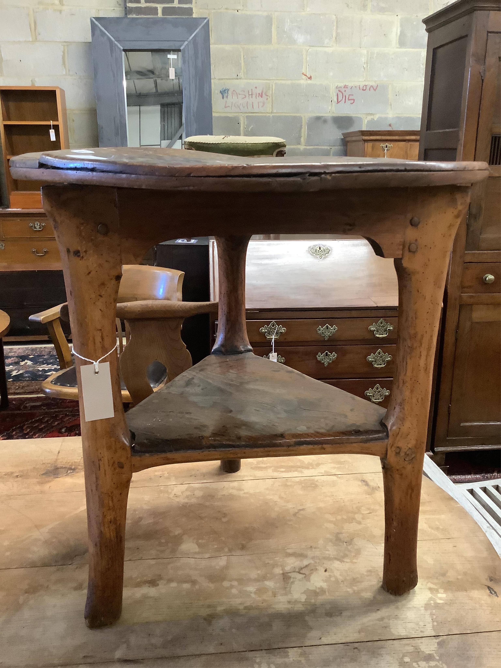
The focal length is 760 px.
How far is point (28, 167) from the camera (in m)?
0.922
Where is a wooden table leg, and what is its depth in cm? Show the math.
Position in the image: (93, 343)
Opposite edges: (83, 189), (109, 623)
Apparent span = √((109 − 83)² + (623 − 189)²) = 435 px
Actual span ≈ 57.2 cm
Depth = focal length × actual span / apparent span = 760 × 57.2 / 435 = 99.9 cm
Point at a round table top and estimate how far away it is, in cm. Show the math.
Position in the image: (234, 171)
Opposite edges: (10, 164), (488, 174)
Apparent span = √((488 − 10)² + (174 − 164)²) = 478 px
Actual span ≈ 55.7 cm
Depth = focal length × actual span / apparent span = 760 × 55.7 / 478 = 88.6 cm
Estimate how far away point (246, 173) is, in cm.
87.3
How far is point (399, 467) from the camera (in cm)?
110.1
